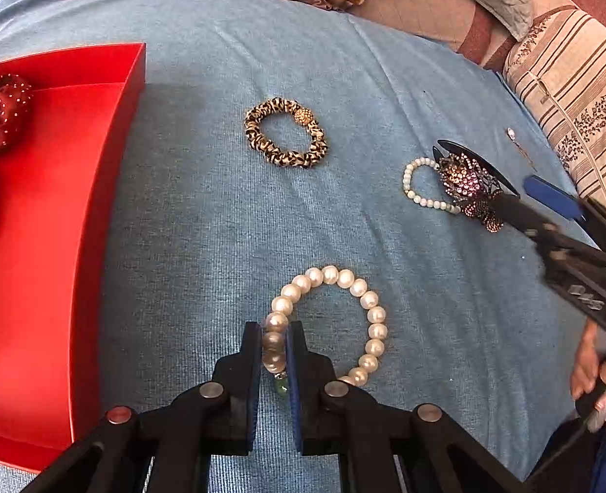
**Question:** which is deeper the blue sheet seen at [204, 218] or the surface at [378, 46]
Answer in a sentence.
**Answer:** The surface at [378, 46] is farther.

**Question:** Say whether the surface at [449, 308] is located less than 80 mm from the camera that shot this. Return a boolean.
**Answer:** false

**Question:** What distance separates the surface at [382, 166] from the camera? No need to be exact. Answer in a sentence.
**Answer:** It's about 214 mm away.

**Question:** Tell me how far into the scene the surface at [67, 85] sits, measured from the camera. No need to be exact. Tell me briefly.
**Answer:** Approximately 143 mm.

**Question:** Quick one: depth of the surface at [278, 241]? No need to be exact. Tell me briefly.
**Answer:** Estimated at 157 mm.

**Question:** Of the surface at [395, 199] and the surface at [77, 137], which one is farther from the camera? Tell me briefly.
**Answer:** The surface at [395, 199], by depth.

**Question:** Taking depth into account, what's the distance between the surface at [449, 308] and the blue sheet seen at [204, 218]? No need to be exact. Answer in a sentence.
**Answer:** I'd say 161 mm.

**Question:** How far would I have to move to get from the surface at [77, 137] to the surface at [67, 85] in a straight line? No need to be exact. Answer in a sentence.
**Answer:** I'd say 64 mm.

